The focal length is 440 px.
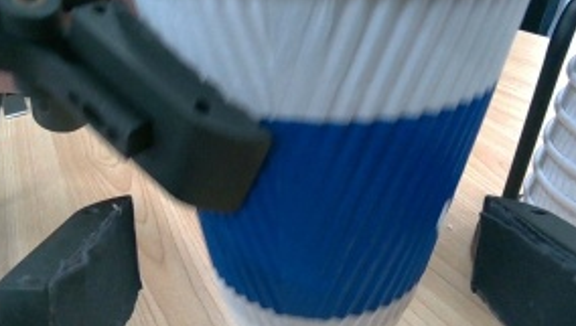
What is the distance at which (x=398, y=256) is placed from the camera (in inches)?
2.82

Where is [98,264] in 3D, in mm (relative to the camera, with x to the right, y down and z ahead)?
(-38, 20, 85)

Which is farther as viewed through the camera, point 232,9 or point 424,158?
point 424,158

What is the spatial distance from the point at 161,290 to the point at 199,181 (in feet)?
0.600

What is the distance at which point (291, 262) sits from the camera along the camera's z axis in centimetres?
6.9

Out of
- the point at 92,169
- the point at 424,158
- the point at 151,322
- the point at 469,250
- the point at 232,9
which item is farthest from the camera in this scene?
the point at 92,169

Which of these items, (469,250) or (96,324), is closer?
(96,324)

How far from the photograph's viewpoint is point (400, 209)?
0.071 meters

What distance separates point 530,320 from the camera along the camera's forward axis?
0.092 meters

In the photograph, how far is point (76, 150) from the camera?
347 millimetres

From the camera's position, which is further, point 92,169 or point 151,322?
point 92,169

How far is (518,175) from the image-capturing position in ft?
0.668

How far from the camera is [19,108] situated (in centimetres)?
41.0

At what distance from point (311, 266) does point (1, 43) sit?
56 millimetres

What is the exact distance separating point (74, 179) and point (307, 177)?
0.299m

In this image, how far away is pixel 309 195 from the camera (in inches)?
2.44

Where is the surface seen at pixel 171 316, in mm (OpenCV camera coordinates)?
(-57, 76, 209)

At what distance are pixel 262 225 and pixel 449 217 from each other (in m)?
0.224

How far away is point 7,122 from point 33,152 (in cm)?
7.8

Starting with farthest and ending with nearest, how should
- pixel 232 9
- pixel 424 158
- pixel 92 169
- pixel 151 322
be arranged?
1. pixel 92 169
2. pixel 151 322
3. pixel 424 158
4. pixel 232 9

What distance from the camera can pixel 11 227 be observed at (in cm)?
26.9

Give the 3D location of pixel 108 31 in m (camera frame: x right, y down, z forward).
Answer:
(-0.024, -0.018, 0.059)

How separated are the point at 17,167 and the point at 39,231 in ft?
0.306
